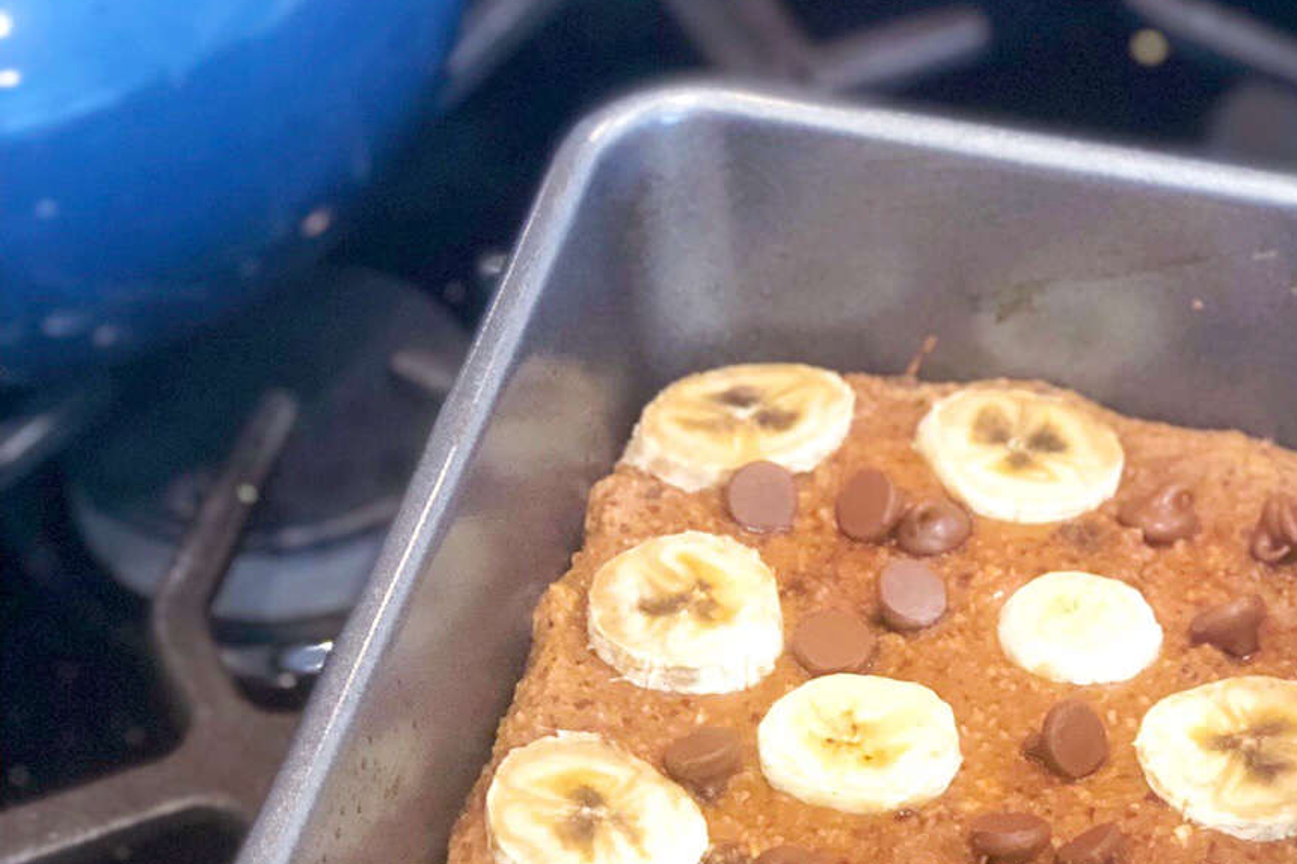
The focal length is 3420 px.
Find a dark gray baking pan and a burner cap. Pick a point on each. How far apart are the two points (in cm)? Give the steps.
Dark gray baking pan: at (421, 736), depth ≈ 46.6 cm
Burner cap: at (320, 469), depth ≈ 53.6 cm
Offset across the image ≈ 5.3 cm
Depth offset = 53.6 - 46.6 = 7.0 cm
Distance = √(offset across the image² + depth offset²) = √(5.3² + 7.0²) = 8.8 cm
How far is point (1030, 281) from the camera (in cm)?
51.3
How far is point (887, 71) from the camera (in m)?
0.59
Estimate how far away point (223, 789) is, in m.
0.49
